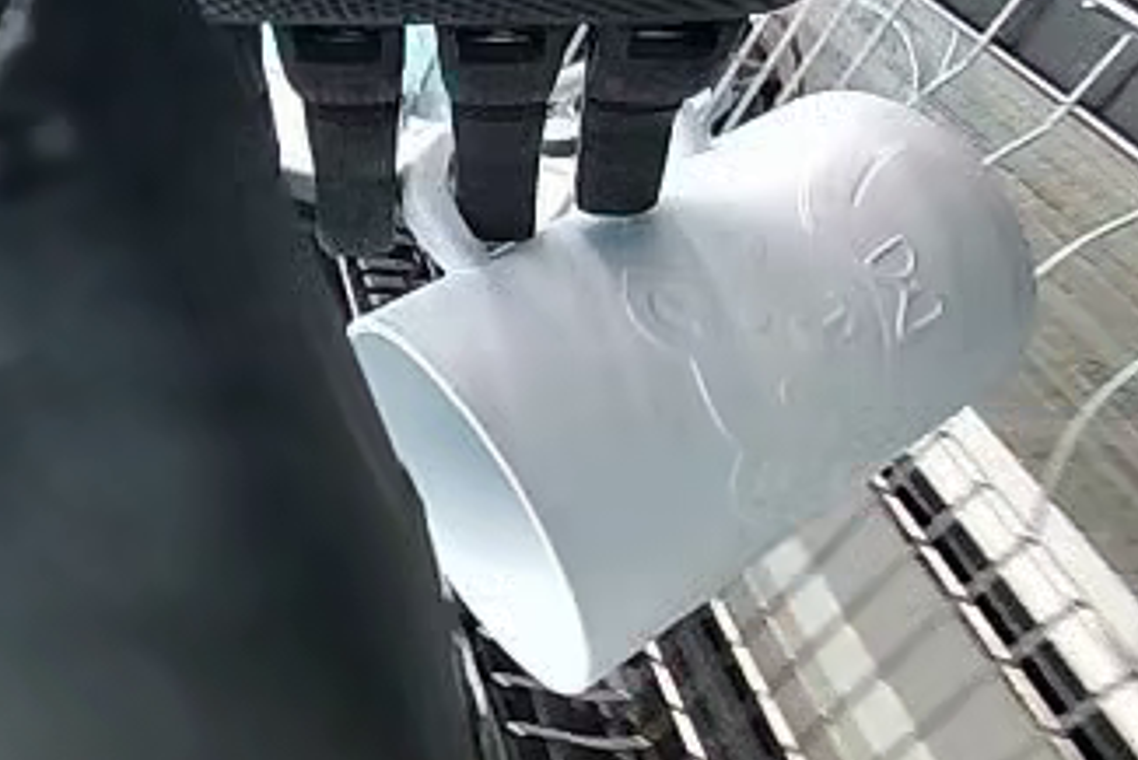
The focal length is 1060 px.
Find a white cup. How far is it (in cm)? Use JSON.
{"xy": [625, 401], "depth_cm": 13.9}
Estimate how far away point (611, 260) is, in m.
0.15
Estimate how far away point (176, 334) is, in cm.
5.0
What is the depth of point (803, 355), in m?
0.15
